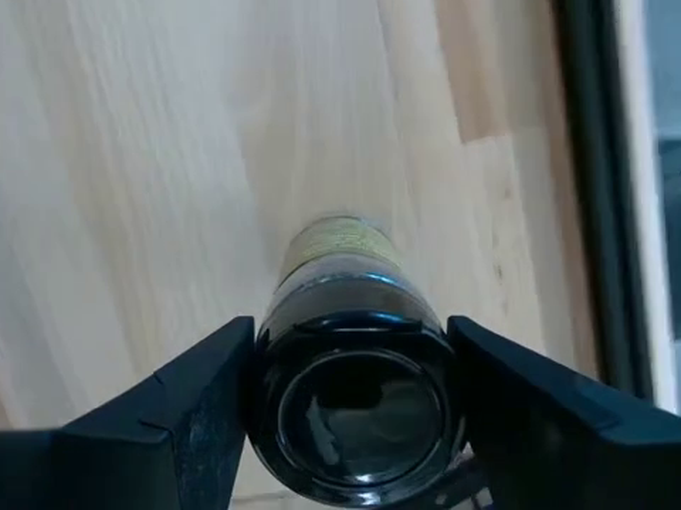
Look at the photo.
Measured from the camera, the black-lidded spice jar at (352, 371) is 8.4 centimeters away.
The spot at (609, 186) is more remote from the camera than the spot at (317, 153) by 3.5 centimeters.
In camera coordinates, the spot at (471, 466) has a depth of 29.4 centimeters.
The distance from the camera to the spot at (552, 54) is 24.0 centimeters.
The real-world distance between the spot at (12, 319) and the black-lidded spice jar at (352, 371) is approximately 28.3 centimeters.
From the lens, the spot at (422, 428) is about 8.7 centimeters away.
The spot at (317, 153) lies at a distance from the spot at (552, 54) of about 13.5 centimeters.
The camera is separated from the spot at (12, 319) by 27.3 centimeters.
